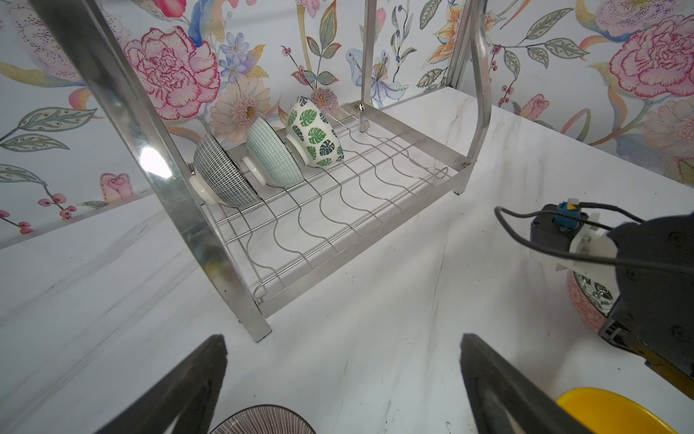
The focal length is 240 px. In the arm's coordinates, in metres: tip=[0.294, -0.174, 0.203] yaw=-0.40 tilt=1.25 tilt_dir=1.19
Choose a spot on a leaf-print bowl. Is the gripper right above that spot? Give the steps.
Leaf-print bowl: at (312, 136)
Spot straight below the gripper: (349, 424)
Offset right in the picture ≈ -0.047 m
Offset up in the picture ≈ 0.305 m
Picture right, in the arm's axes = (cos(yaw), sin(yaw)) = (cos(-0.40), sin(-0.40)) = (0.921, -0.389)
Picture up, in the arm's axes = (-sin(yaw), cos(yaw)) = (0.389, 0.921)
Move = offset right · picture right + offset up · picture up = -0.047 · (0.921, -0.389) + 0.305 · (0.389, 0.921) = (0.075, 0.299) m
Goal = tip + move = (0.294, -0.174) + (0.075, 0.299) = (0.369, 0.125) m
Distance to move = √(0.075² + 0.299²) = 0.308 m
Lined up (within 0.02 m)? 0.308 ≥ 0.02, so no
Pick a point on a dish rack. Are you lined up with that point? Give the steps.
Dish rack: at (266, 249)
Spot straight below the gripper: (349, 424)
Offset right in the picture ≈ -0.120 m
Offset up in the picture ≈ 0.192 m
Picture right, in the arm's axes = (cos(yaw), sin(yaw)) = (cos(-0.40), sin(-0.40)) = (0.921, -0.389)
Picture up, in the arm's axes = (-sin(yaw), cos(yaw)) = (0.389, 0.921)
Move = offset right · picture right + offset up · picture up = -0.120 · (0.921, -0.389) + 0.192 · (0.389, 0.921) = (-0.036, 0.224) m
Goal = tip + move = (0.294, -0.174) + (-0.036, 0.224) = (0.258, 0.050) m
Distance to move = √((-0.036)² + 0.224²) = 0.227 m
Lined up (within 0.02 m)? 0.227 ≥ 0.02, so no
